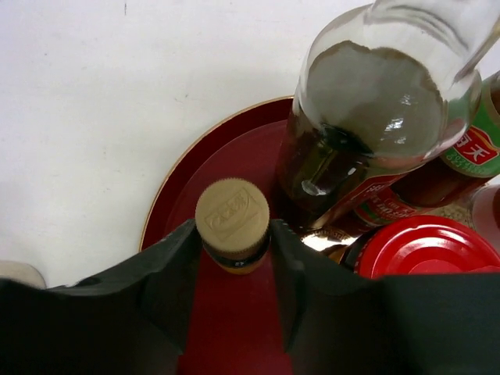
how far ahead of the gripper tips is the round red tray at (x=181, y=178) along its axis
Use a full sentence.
The approach-axis offset between the TCP and the round red tray at (x=181, y=178) is 10 cm.
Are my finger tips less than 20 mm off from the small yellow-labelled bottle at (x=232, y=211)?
No
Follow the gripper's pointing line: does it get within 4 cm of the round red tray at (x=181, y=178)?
No
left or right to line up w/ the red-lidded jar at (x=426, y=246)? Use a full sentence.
In the photo, the red-lidded jar at (x=426, y=246) is found to the right of the gripper.
